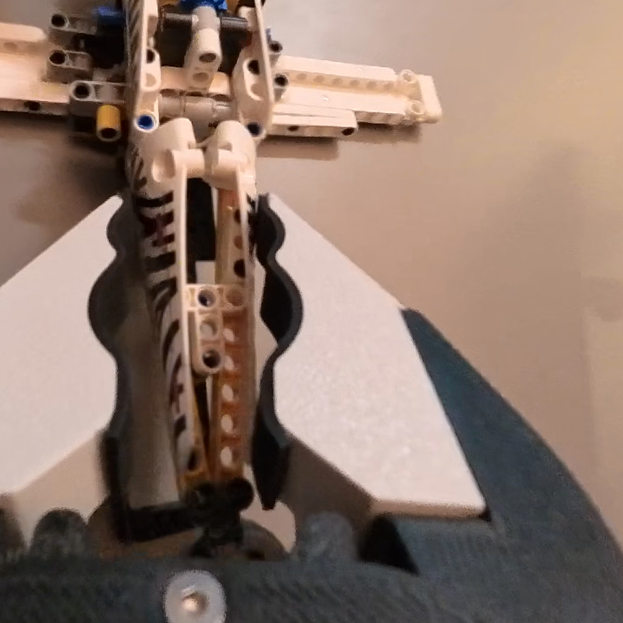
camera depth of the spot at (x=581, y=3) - 296mm
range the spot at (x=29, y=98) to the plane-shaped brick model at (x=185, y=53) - 59mm
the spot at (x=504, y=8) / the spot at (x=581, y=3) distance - 53mm
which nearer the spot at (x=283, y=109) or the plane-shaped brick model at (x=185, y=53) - The plane-shaped brick model at (x=185, y=53)
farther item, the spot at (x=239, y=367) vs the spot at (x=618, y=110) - The spot at (x=618, y=110)
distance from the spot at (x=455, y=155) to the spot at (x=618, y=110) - 109mm
